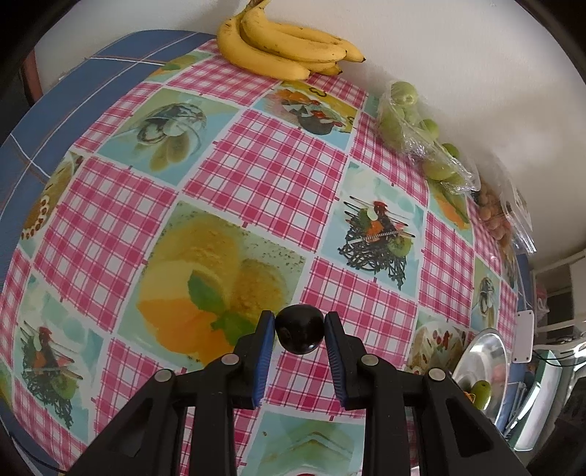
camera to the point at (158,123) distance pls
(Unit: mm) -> 164 mm
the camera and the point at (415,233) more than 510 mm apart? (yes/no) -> no
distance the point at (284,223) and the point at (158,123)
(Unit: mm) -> 168 mm
